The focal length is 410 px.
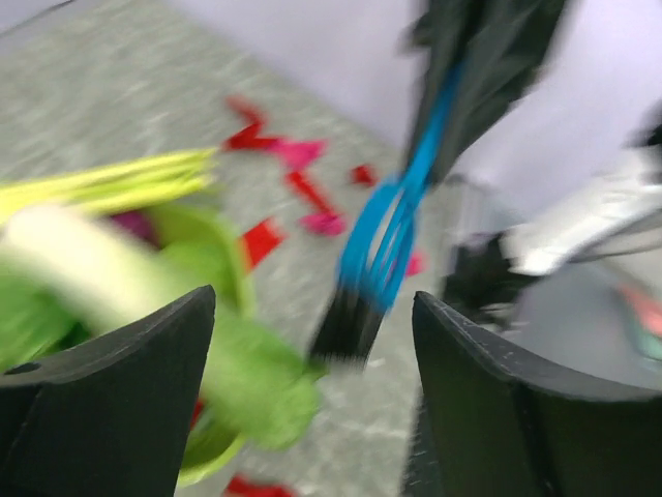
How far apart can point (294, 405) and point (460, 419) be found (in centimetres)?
26.6

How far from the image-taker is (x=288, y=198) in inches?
24.56

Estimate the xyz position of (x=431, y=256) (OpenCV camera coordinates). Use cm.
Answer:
(17.6, 0.9, 69.9)

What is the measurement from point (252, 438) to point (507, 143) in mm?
683

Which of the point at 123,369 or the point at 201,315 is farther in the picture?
the point at 201,315

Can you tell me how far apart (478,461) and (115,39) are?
2.474 ft

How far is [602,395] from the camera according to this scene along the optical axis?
2.43 inches

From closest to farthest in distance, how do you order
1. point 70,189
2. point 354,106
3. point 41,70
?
1. point 70,189
2. point 41,70
3. point 354,106

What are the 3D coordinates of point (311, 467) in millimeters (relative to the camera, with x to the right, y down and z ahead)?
(-20, 244, 455)

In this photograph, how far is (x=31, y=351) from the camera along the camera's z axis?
261mm

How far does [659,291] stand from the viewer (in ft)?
3.219

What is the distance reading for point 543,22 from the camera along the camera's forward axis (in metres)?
0.178

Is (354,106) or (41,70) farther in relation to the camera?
(354,106)

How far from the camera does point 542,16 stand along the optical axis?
175mm

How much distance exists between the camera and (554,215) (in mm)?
494

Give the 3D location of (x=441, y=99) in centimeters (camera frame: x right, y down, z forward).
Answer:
(4.9, -6.6, 17.7)

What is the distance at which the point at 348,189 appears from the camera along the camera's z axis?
0.688 meters

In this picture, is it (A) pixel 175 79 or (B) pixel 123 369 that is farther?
(A) pixel 175 79

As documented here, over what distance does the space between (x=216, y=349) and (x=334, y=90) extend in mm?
611

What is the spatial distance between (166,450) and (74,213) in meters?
0.302

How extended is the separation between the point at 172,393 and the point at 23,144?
0.531m

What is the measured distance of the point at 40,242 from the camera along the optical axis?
12.25 inches

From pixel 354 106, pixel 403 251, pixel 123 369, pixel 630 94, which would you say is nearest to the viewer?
pixel 123 369
